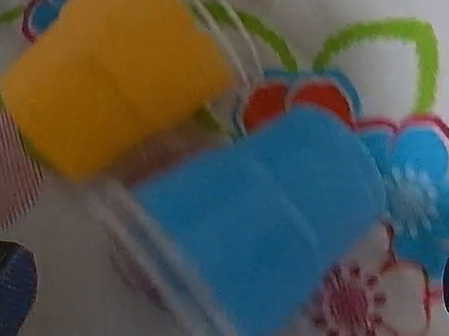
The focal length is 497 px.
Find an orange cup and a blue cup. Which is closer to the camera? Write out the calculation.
Orange cup: at (113, 72), depth ≈ 16.1 cm
Blue cup: at (258, 217), depth ≈ 13.8 cm
Depths: 13.8 < 16.1
Answer: blue cup
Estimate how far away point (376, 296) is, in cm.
18.6
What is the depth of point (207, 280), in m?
0.121
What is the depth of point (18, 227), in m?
0.193
